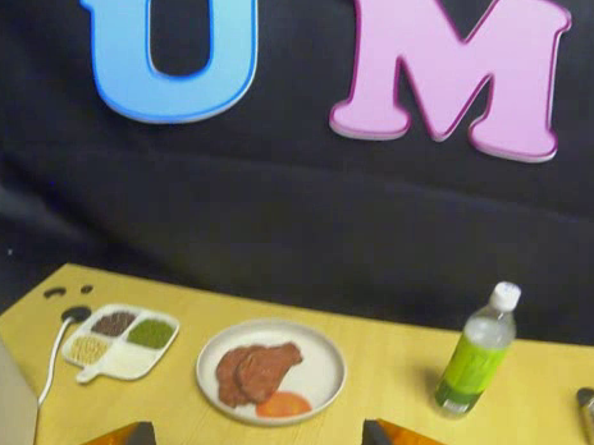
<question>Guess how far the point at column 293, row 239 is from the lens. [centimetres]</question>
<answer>Around 71.4cm.</answer>
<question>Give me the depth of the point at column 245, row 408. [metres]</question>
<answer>Looks like 0.473m.</answer>
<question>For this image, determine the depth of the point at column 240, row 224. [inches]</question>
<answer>Looks like 28.4in.</answer>
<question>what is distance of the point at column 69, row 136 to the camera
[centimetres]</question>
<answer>70.9cm or so.</answer>
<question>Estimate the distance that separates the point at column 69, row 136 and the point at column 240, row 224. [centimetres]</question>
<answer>Best guess: 39.0cm.</answer>
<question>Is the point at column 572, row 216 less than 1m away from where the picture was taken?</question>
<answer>yes</answer>
